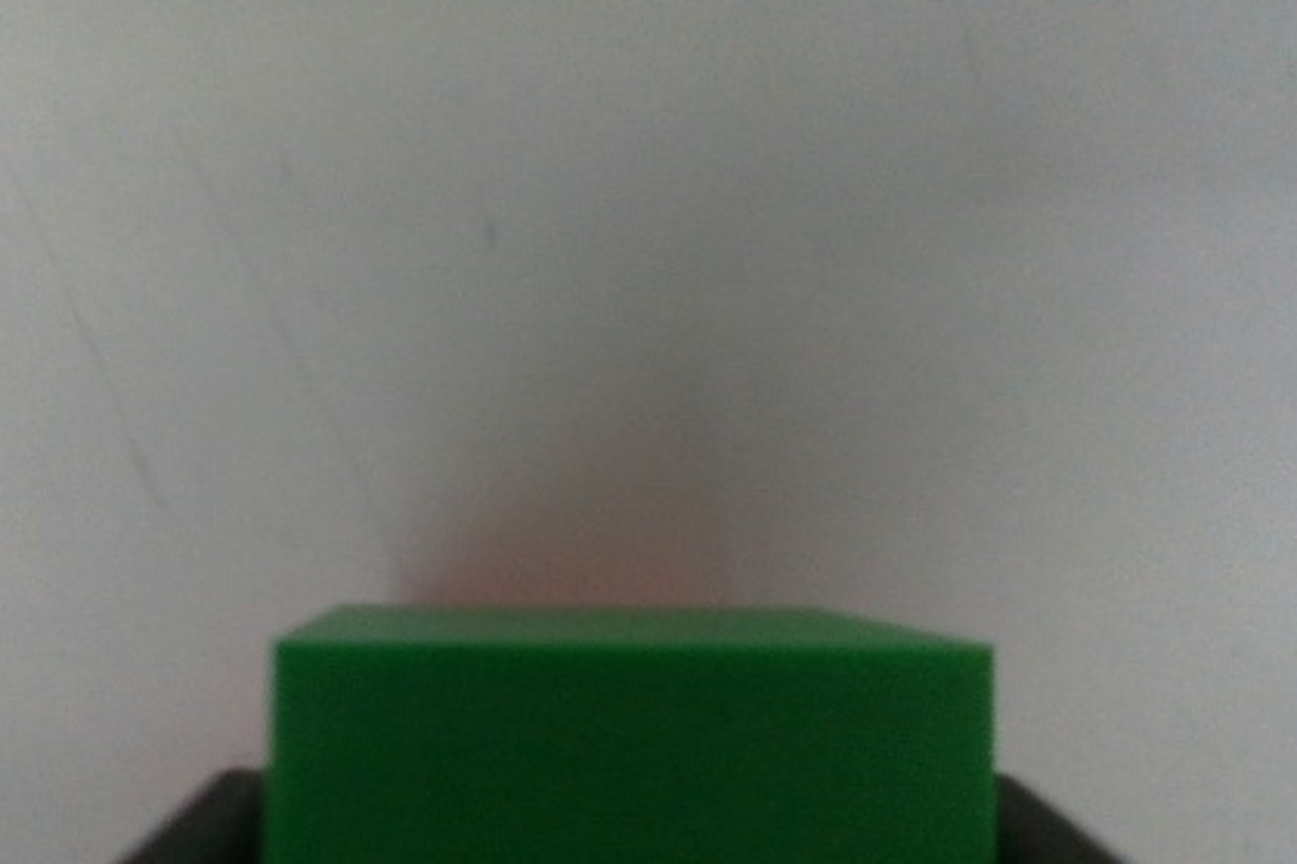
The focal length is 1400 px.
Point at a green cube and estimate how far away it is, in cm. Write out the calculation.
Position in the image: (633, 812)
Edges: (264, 840), (992, 840)
Apparent span = 992 - 264 = 728 px
Real span ≈ 5.0 cm
Distance = focal length × real span / apparent span = 1400 × 5.0 / 728 = 9.6 cm
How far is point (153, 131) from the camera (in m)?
0.183
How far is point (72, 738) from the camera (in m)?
0.178
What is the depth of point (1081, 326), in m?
0.192
